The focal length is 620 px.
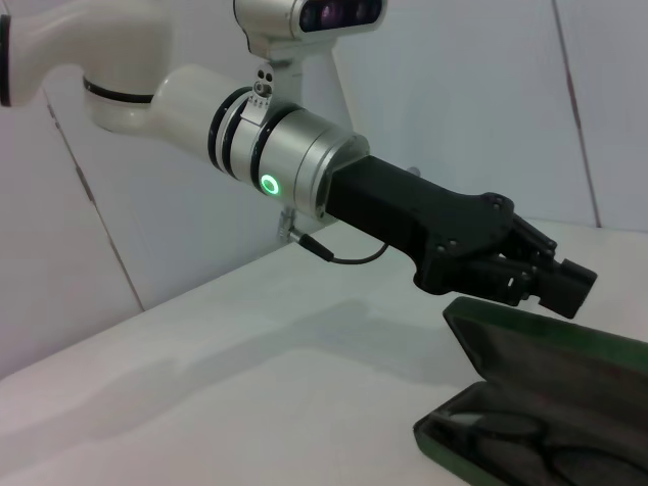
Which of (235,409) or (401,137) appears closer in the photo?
(235,409)

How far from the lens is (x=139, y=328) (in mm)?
763

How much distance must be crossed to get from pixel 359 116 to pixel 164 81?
0.540 metres

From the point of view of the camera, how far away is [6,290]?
2.524ft

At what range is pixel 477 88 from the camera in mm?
706

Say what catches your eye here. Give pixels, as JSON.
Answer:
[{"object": "case", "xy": [529, 377]}]

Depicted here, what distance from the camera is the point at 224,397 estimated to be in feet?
1.761

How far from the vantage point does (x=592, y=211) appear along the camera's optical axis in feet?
2.124

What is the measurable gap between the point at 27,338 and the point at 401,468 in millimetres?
583

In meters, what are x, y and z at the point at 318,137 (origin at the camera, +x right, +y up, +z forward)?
(-0.004, 0.067, 0.391)

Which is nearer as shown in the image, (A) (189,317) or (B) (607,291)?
(B) (607,291)

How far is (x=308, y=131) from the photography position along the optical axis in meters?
0.395

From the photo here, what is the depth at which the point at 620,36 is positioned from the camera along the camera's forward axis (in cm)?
53.8

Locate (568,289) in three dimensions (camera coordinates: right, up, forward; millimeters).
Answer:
(140, -27, 355)

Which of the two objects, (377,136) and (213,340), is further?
(377,136)

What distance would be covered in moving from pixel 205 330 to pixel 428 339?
275 millimetres

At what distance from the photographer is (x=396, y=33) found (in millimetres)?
787

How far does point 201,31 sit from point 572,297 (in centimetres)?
66.9
